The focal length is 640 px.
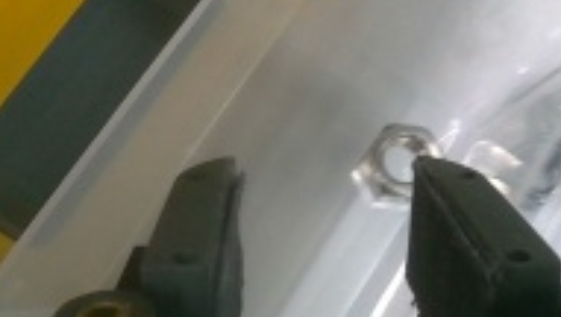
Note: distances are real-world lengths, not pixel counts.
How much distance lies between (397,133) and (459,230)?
0.12 meters

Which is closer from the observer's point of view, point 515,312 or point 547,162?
point 515,312

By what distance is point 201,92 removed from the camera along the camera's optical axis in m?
0.21

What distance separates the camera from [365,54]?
0.735 feet

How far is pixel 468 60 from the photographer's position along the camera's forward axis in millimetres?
225

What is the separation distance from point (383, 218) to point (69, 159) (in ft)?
0.34

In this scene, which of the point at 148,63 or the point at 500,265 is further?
the point at 148,63

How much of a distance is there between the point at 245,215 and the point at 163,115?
0.138 feet

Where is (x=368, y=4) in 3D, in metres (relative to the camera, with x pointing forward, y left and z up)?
(0.228, -0.031, 0.055)

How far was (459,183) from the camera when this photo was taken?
97 mm

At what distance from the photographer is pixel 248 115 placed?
0.713 feet

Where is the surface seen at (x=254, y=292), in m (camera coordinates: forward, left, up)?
(0.204, 0.009, -0.043)

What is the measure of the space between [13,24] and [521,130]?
0.17 metres

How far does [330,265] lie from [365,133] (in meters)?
0.05

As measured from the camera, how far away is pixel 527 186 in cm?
21.6

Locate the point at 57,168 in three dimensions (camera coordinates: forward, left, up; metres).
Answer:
(0.202, 0.072, -0.003)

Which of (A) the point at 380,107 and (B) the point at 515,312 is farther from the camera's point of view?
(A) the point at 380,107

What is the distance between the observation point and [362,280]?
0.679ft

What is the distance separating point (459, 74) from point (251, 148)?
0.08 m

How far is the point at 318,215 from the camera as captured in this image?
21.1 cm

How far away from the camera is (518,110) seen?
222mm
